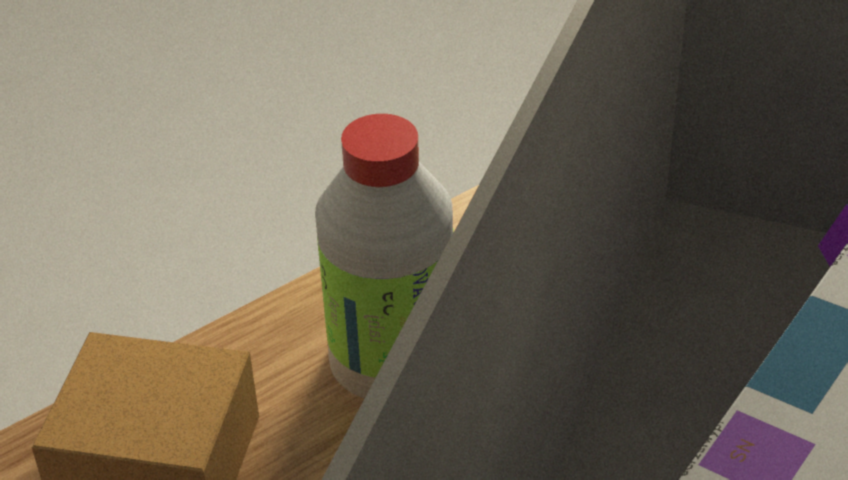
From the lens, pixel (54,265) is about 64.3 inches away.
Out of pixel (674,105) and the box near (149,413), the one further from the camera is pixel (674,105).
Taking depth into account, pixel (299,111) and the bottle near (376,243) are 49.1 inches apart.
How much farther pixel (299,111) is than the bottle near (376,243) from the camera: 48.4 inches.
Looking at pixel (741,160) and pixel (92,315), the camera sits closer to pixel (741,160).
